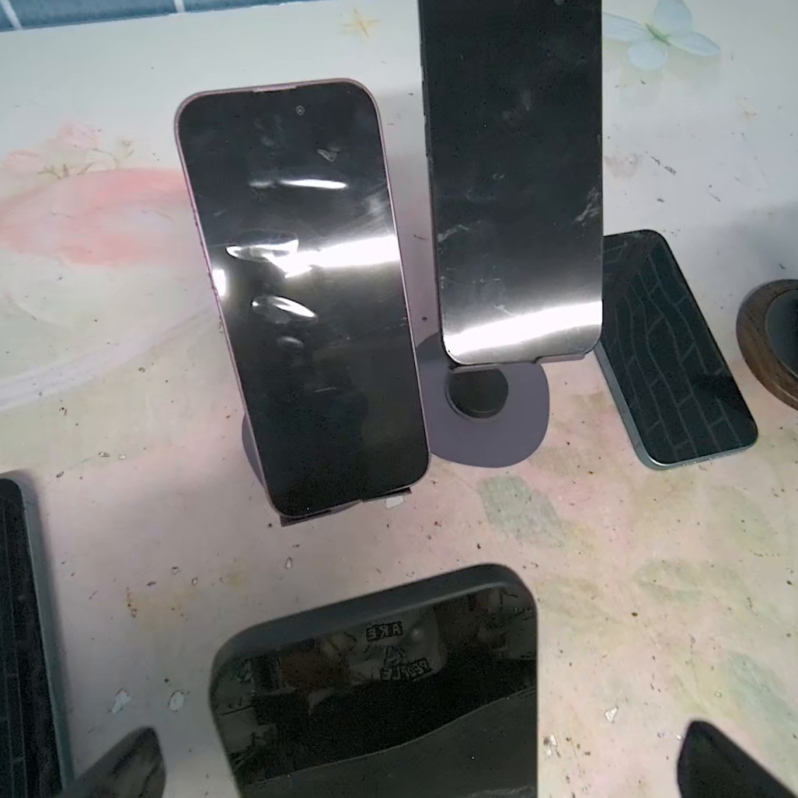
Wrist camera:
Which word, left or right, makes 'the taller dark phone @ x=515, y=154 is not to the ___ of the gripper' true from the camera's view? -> Left
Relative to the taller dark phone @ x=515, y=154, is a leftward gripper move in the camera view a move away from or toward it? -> Away from
